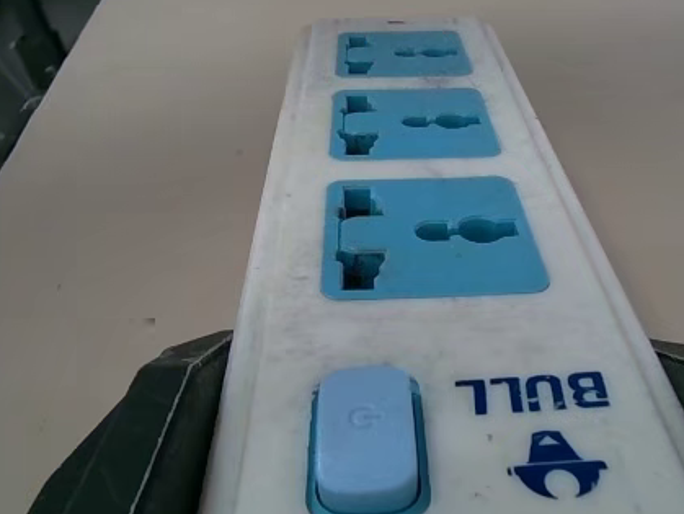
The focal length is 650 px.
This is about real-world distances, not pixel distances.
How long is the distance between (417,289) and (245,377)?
2.6 cm

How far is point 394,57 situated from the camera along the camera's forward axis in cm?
15.7

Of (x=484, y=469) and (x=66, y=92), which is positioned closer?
(x=484, y=469)

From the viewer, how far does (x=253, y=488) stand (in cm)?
6.6

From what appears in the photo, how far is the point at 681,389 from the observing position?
0.075 meters

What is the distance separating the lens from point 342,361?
0.078m

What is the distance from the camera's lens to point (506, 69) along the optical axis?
15.2 centimetres

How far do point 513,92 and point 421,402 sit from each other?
3.61 inches

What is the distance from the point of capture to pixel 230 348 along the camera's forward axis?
86mm

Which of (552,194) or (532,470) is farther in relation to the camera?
(552,194)

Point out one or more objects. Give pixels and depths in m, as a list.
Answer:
- pale blue switch (366, 441): 0.066 m

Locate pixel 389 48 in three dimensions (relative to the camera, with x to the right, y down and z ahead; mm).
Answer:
(12, -52, 162)

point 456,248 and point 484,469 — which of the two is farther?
point 456,248

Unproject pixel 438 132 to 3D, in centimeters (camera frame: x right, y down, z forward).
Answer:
(1.9, -2.4, 12.7)

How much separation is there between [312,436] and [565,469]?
0.027 m

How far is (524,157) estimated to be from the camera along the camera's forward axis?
118 millimetres

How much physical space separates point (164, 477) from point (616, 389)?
0.165ft

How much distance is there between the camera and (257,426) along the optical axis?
0.071m
